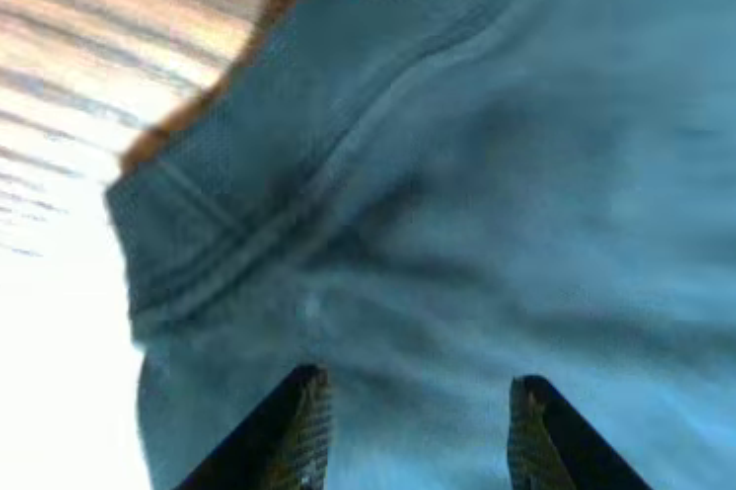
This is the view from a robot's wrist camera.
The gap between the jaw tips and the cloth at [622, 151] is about 61 millimeters.
